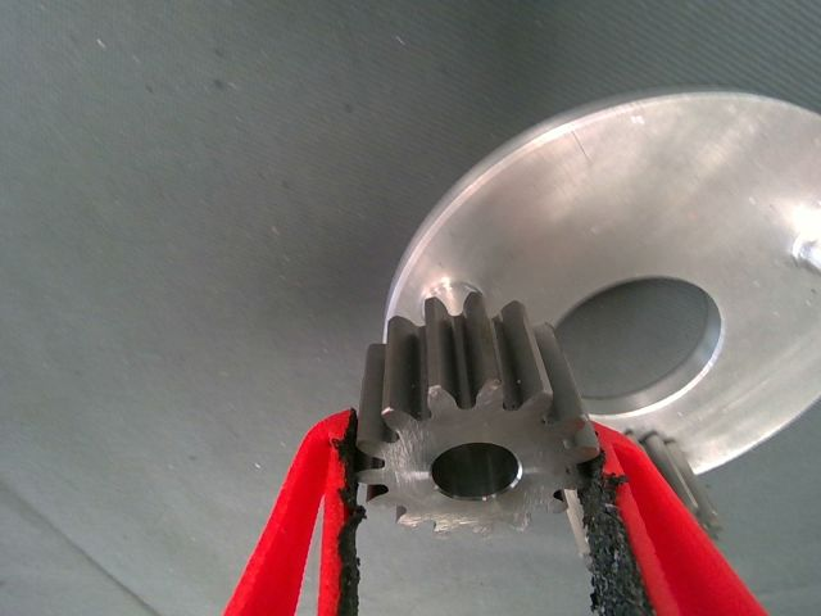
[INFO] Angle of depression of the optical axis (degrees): 56
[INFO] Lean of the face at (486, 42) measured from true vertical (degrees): 90
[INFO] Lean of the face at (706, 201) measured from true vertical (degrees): 88
